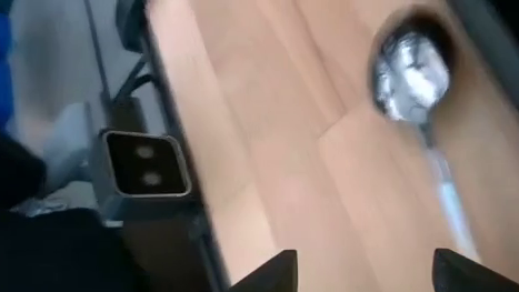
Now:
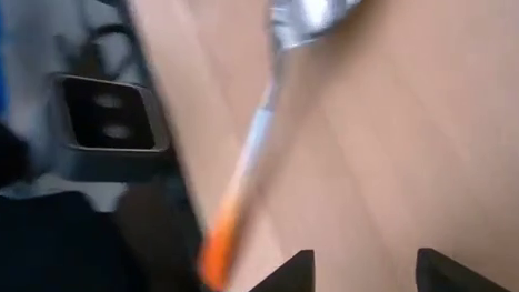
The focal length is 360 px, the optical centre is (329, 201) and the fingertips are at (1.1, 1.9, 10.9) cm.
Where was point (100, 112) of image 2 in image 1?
[137, 162]
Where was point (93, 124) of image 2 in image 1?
[132, 173]
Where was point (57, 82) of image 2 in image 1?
[103, 137]
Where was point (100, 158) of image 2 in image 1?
[141, 203]
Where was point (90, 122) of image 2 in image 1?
[129, 171]
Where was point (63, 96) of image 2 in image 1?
[107, 149]
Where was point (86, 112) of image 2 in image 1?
[125, 163]
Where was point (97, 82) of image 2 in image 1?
[135, 136]
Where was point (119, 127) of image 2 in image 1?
[153, 174]
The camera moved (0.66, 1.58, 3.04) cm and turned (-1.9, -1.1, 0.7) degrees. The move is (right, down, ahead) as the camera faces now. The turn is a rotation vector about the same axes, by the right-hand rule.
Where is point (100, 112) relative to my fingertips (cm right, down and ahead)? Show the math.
In image 1: (137, 162)
Lens distortion: small
Corrected for the turn = (137, 162) rotated by (1.9, 1.1, -0.7) degrees = (145, 153)
Shift in x = 145 - 100 = 45 px
Pixels from centre = 145 - 329 = -184 px
Depth = (focal length × move right - pixels from centre × move ahead) / shift = (360 × 0.66 - (-184) × 3.04) / 45 = (237.6 - (-559.36)) / 45 = 796.96 / 45 = 17.7 cm
Right of the camera = (x - centre x) × depth / focal length = (100 - 329) × 17.7 / 360 = -11.3 cm
Down from the camera = (y - centre y) × depth / focal length = (112 - 201) × 17.7 / 360 = -4.4 cm
From the fingertips = (right, down, depth) - fingertips = (-11.3, -4.4, 17.7) - (1.1, 1.9, 10.9) = (-12.4, -6.3, 6.8) cm
Between the fingers? no
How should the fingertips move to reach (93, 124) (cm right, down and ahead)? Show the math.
In image 1: (132, 173)
Lens distortion: small
Corrected for the turn = (132, 173) rotated by (1.9, 1.1, -0.7) degrees = (140, 164)
Shift in x = 140 - 93 = 47 px
Pixels from centre = 140 - 329 = -189 px
Depth = (focal length × move right - pixels from centre × move ahead) / shift = (360 × 0.66 - (-189) × 3.04) / 47 = (237.6 - (-574.56)) / 47 = 812.16 / 47 = 17.3 cm
Right of the camera ≈ -11.5 cm
Down from the camera ≈ -3.7 cm
From the fingertips = (right, down, depth) - fingertips = (-11.5, -3.7, 17.3) - (1.1, 1.9, 10.9) = (-12.6, -5.6, 6.4) cm
Between the fingers? no
